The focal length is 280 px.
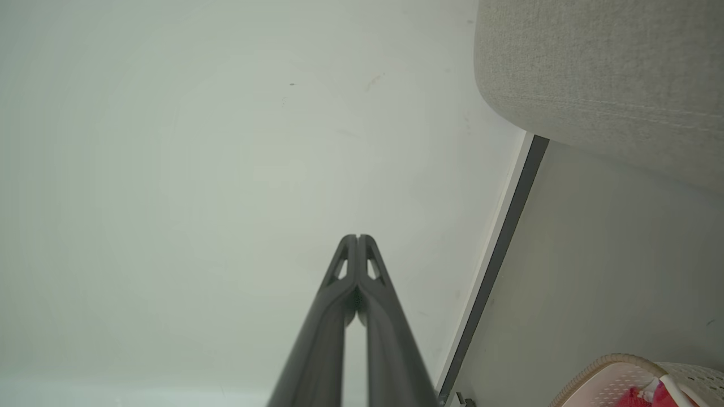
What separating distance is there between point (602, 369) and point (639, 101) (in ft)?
1.203

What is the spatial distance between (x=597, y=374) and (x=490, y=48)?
444mm

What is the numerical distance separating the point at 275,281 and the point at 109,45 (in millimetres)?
616

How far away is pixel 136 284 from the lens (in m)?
0.740

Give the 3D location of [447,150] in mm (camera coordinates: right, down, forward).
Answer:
(207, -173, 640)

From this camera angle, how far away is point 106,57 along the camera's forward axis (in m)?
0.508

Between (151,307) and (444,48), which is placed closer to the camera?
(444,48)

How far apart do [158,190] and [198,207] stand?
9.2 centimetres

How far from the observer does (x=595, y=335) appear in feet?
1.641

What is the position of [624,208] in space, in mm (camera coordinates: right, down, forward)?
(468, -28, 462)

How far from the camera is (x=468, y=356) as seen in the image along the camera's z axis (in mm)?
946

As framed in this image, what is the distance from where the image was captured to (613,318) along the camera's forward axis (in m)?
0.466

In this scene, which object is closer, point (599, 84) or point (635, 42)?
point (635, 42)

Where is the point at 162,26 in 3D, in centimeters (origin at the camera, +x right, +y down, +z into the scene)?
(-36.1, -36.6, 49.4)

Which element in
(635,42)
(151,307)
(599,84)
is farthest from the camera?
(151,307)

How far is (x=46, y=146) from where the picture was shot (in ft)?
1.857

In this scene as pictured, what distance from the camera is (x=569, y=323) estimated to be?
1.839 ft

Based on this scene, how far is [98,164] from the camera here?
1.949ft

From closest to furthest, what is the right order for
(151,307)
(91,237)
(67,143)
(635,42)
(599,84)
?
(635,42) → (599,84) → (67,143) → (91,237) → (151,307)

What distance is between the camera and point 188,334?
839mm

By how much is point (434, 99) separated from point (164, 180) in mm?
626

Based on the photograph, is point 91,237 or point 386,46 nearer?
point 386,46

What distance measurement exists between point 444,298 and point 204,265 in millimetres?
696
